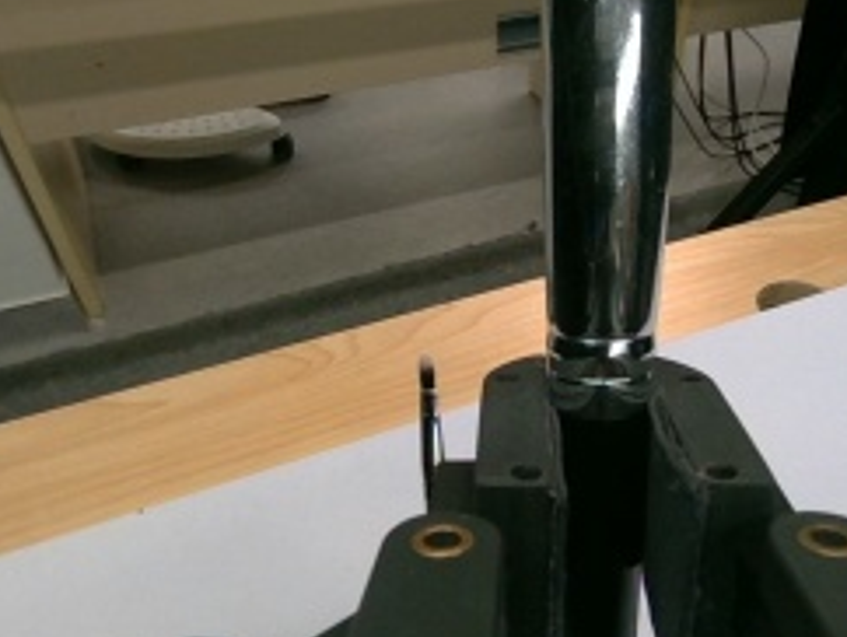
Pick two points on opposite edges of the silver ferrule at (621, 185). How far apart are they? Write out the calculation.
Actual size ≈ 1.4 cm
Edges: (547, 185), (666, 185)
Size in pixels = 666 - 547 = 119 px
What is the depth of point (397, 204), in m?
1.62
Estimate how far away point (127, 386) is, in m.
1.22
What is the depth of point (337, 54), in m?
1.25
